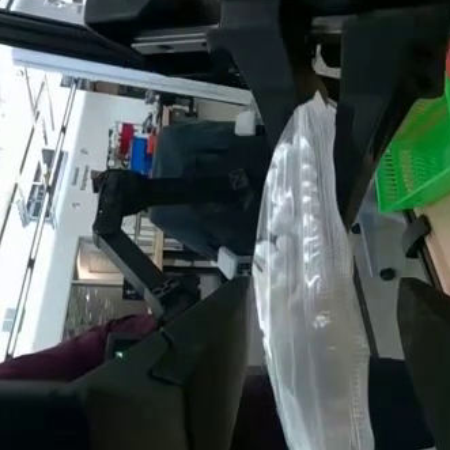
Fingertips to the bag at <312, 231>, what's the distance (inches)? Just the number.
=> 0.7
